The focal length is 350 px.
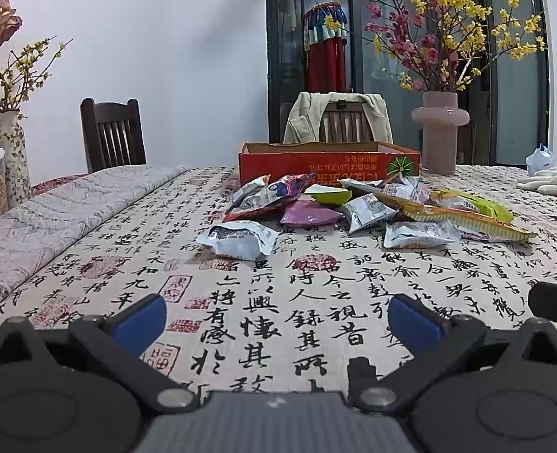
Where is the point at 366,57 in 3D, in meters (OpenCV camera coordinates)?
(0.676, -1.287, 2.390)

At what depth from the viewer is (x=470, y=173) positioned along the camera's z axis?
0.769 meters

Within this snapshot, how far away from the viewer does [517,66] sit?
79.67 inches

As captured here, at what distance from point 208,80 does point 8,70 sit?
5.211 feet

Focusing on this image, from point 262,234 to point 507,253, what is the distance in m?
0.257

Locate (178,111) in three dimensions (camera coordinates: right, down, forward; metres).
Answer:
(-0.594, -0.681, 1.930)

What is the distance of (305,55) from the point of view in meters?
1.582

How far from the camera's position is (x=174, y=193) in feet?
1.969

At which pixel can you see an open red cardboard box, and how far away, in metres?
[328, 165], 0.571 metres

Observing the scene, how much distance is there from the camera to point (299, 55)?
202.2cm

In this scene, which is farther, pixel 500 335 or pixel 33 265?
pixel 33 265

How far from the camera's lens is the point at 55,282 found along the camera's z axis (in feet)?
0.892

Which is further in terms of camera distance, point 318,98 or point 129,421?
point 318,98

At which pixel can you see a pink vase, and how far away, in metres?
[439,130], 0.724 metres

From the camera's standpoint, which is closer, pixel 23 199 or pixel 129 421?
pixel 129 421

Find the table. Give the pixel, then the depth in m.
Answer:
[306,303], 0.253 m

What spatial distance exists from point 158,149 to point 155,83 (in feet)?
1.124

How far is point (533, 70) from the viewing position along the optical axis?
2.027 metres

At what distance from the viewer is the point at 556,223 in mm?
393

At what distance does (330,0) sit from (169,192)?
202.9 centimetres
